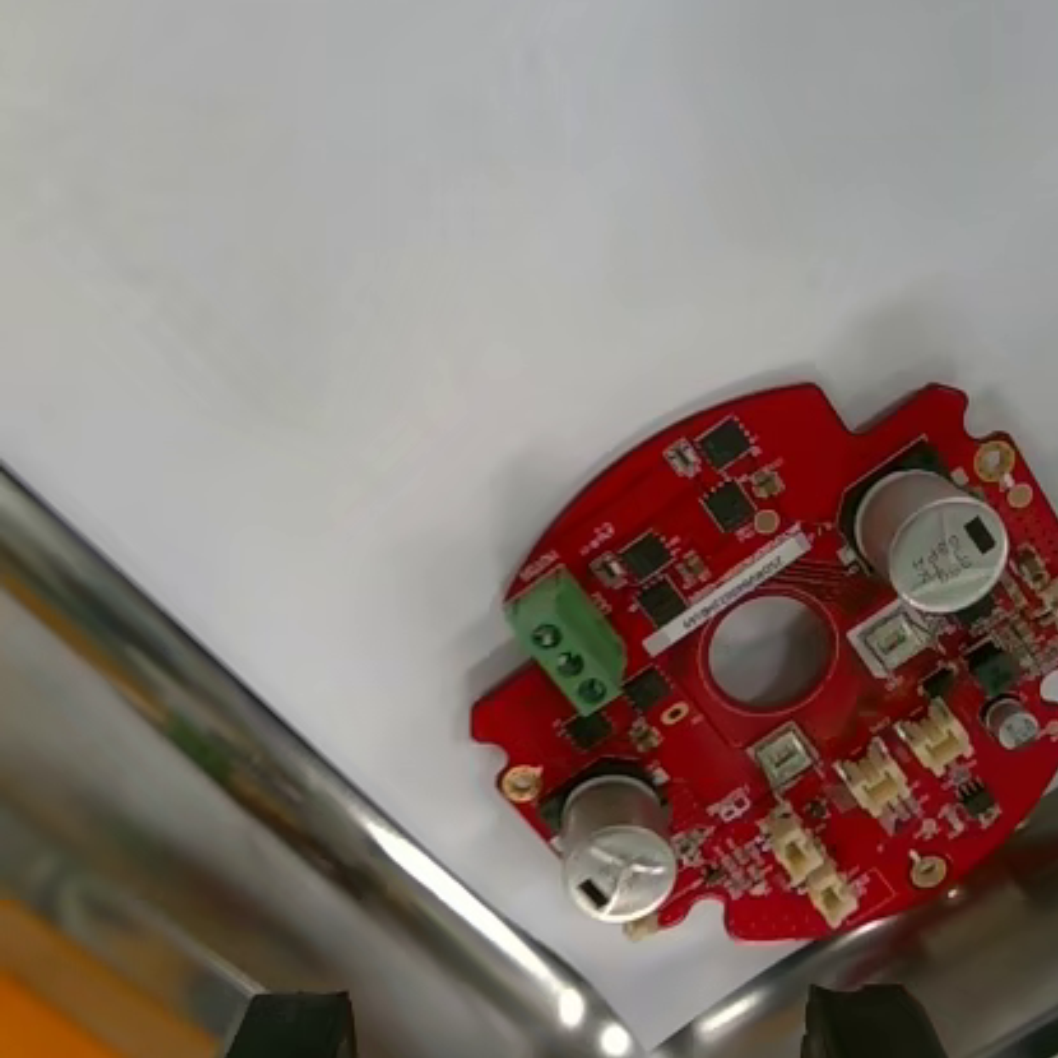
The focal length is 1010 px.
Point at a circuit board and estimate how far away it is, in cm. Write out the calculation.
Position in the image: (919, 735)
Edges: (523, 821), (1057, 516)
Apparent span = sqrt((1057 - 523)^2 + (821 - 516)^2) = 615 px
Actual span: about 9.3 cm
Distance from the camera = focal length * actual span / apparent span = 1010 * 9.3 / 615 = 15.3 cm
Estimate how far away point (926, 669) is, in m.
0.152
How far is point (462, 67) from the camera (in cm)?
11.7
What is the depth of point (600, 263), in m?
0.128
